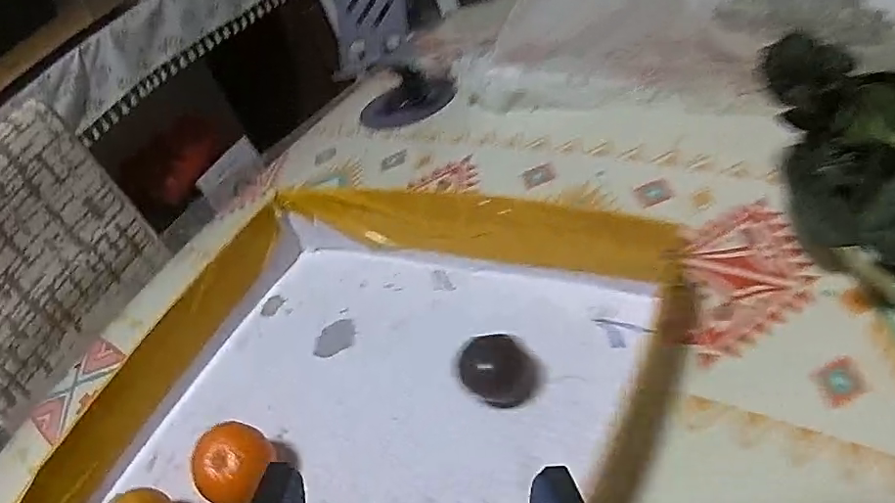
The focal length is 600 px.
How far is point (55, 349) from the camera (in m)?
0.814
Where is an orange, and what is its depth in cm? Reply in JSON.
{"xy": [229, 458], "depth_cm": 22.6}
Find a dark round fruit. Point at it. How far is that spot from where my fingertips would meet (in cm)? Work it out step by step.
Where the fingertips would meet: pixel (418, 489), depth ≈ 12.9 cm
Dark round fruit: pixel (496, 365), depth ≈ 22.4 cm
Ahead = object depth - fingertip depth = 22.4 - 12.9 = 9.5 cm
Right of the fingertips ≈ 3.0 cm
Down from the fingertips ≈ -2.1 cm
Straight-line distance = √(ahead² + right² + down²) = √(9.5² + 3.0² + (-2.1)²) = 10.2 cm
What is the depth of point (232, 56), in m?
1.642
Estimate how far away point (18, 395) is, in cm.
77.3
